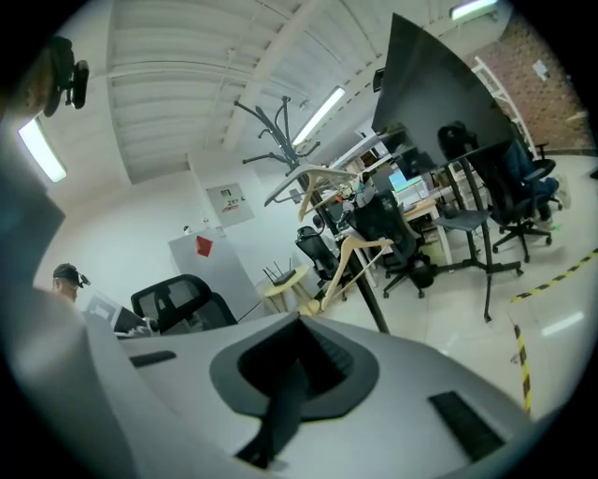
Prompt: Verify: the spot at (180,163) has smaller depth from the camera than the spot at (413,246).
Response: No

Prompt: Does the spot at (237,159) lie farther from the camera than the spot at (415,194)?
Response: Yes

Prompt: Find the depth of the spot at (304,238). (Unit: m) Roughly is fine.
Response: 1.8

Prompt: How long would a straight line from the spot at (214,233) to the spot at (237,159) be, in m? Roughly is fine.
Response: 1.6

